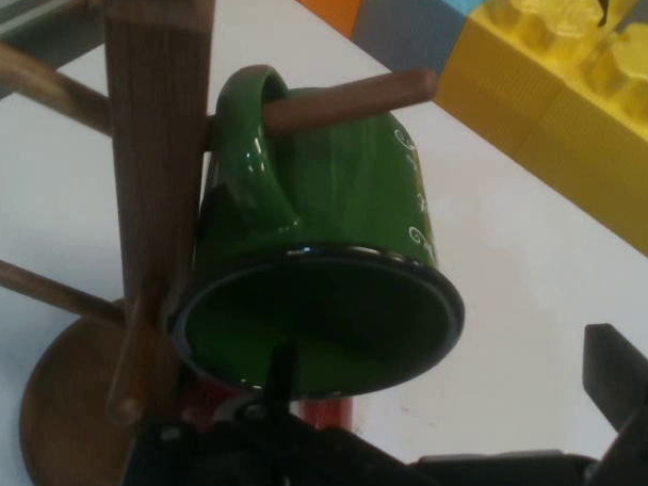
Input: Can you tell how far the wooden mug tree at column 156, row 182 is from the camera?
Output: It's about 18.6 cm away.
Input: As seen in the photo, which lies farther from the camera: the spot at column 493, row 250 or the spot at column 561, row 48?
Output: The spot at column 561, row 48 is deeper.
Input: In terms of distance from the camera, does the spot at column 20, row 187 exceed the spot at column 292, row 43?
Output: No.
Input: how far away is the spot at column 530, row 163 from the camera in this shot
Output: About 93.3 cm.
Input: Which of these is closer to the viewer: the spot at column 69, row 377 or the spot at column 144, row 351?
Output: the spot at column 144, row 351
